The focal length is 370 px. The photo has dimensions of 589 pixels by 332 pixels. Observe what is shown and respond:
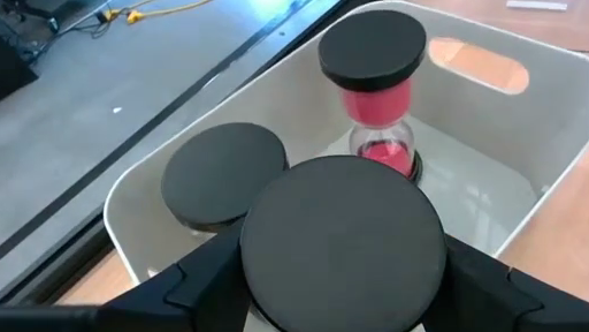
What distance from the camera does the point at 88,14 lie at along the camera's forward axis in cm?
268.0

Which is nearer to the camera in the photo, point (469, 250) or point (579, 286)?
point (469, 250)

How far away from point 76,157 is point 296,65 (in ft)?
5.91

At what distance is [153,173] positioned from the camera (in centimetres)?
17.8

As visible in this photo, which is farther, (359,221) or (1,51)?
(1,51)

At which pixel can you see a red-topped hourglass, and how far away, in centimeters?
[375, 96], 16.6 centimeters

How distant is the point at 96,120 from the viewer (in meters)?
1.85

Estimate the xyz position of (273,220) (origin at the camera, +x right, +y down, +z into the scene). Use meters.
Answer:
(-0.005, 0.013, 0.089)

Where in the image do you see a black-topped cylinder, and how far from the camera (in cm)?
(343, 241), 8.5 cm

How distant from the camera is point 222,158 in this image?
0.14 m

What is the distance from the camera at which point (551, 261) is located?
0.19 m

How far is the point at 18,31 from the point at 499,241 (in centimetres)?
332.3

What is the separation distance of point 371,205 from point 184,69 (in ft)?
6.69

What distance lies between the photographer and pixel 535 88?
7.18 inches

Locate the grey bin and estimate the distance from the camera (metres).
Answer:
(567, 108), 0.173 metres

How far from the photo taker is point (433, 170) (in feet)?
0.78

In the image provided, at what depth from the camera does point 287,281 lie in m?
0.08

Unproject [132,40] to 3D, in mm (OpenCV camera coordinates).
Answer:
(-999, -770, 2292)

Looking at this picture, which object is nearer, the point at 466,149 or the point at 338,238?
the point at 338,238

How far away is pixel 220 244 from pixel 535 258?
7.01 inches
